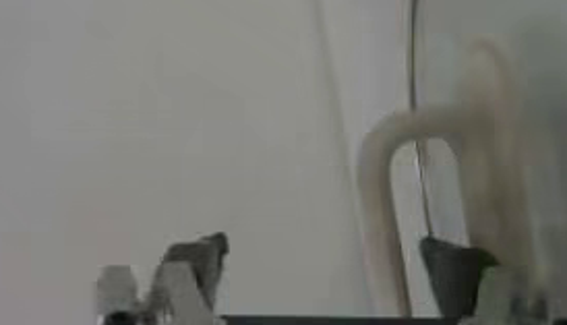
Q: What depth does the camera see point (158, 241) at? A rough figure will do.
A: It's 54 cm away.
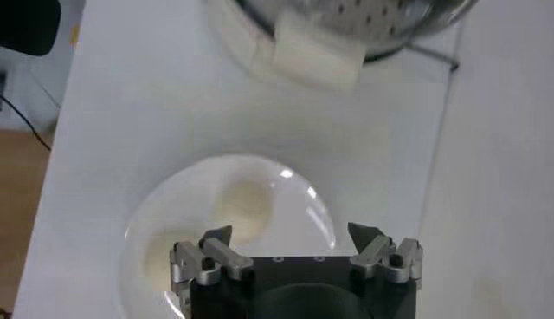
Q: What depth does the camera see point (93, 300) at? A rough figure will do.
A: It's 37 cm away.
